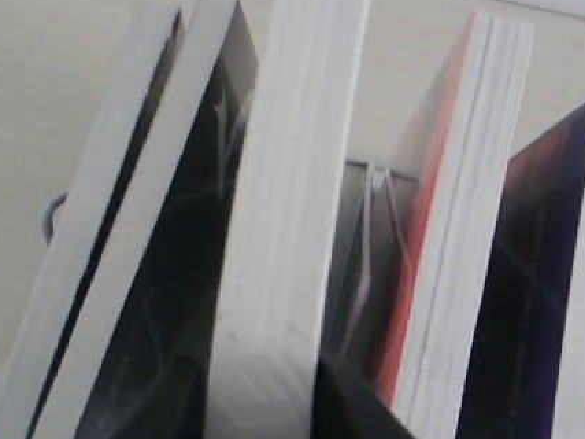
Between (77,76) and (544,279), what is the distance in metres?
0.316

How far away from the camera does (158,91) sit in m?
0.191

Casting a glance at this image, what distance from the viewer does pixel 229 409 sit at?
9.9cm

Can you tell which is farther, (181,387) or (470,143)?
(470,143)

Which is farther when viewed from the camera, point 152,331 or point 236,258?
point 152,331

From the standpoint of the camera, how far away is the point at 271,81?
107mm

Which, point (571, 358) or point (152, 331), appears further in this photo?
point (152, 331)

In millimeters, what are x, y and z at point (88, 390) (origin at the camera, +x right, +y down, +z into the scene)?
(-52, 43, 170)

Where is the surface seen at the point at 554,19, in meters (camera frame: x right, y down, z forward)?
(0.154, -0.117, 0.409)

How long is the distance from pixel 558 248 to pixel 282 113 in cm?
10.8

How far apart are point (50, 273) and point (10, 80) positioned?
0.277m

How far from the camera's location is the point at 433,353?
0.548ft

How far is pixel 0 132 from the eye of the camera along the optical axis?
15.91 inches

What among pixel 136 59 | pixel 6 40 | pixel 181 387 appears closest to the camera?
pixel 181 387

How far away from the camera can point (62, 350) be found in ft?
0.571

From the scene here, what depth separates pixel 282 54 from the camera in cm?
10.8

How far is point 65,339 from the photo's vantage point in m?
0.174

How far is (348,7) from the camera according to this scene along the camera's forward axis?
109 mm

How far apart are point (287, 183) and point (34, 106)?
0.346 m

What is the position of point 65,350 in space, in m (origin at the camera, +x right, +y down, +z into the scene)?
(-0.060, 0.034, 0.175)

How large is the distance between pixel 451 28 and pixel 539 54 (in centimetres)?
5.2

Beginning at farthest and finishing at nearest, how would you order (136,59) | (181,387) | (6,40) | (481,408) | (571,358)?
(6,40)
(481,408)
(136,59)
(571,358)
(181,387)

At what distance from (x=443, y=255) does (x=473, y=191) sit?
0.061 feet
